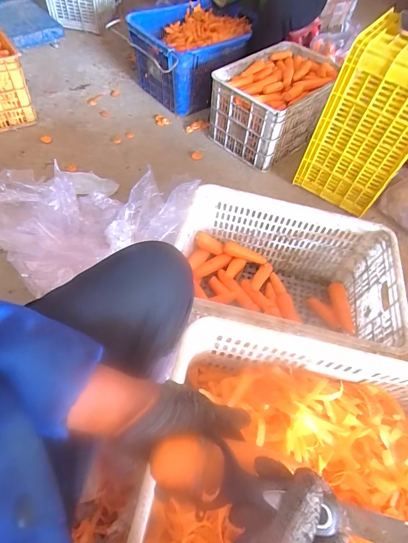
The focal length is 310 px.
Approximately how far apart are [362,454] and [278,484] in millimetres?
387

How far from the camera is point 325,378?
641 mm

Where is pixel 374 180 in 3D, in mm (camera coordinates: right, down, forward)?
(580, -309, 1049)

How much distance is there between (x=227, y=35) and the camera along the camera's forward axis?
141.8 cm

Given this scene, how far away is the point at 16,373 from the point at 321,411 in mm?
525

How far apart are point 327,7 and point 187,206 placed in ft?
7.15

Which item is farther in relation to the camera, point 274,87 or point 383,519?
point 274,87

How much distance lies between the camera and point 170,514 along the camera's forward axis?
1.666 ft

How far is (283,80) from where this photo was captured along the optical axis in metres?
1.24

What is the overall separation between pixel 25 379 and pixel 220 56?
1.45 meters

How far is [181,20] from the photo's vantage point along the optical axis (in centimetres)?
145.6

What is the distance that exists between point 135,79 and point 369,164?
3.985ft

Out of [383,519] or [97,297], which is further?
[97,297]

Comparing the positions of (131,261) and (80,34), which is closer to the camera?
(131,261)

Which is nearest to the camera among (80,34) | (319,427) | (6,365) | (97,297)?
(6,365)

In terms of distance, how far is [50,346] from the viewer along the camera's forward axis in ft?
1.05

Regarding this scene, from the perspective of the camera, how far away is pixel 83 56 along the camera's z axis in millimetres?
1713

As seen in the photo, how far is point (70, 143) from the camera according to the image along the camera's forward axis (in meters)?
1.31

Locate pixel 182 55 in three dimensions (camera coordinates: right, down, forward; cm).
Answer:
(-8.8, -88.0, 124.7)

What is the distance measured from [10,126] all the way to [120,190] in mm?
586

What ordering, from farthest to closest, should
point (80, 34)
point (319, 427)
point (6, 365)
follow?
1. point (80, 34)
2. point (319, 427)
3. point (6, 365)

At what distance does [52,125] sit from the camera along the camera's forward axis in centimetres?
136.4

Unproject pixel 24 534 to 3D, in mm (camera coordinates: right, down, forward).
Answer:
(-127, 187, 224)
